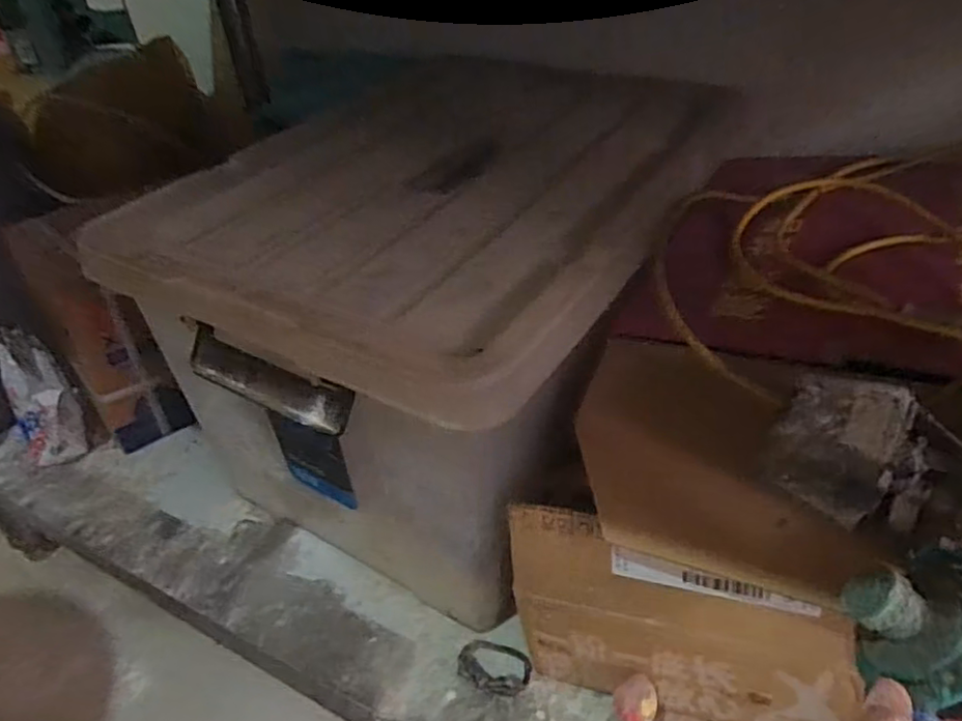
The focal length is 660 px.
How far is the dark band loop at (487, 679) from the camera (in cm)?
56.6
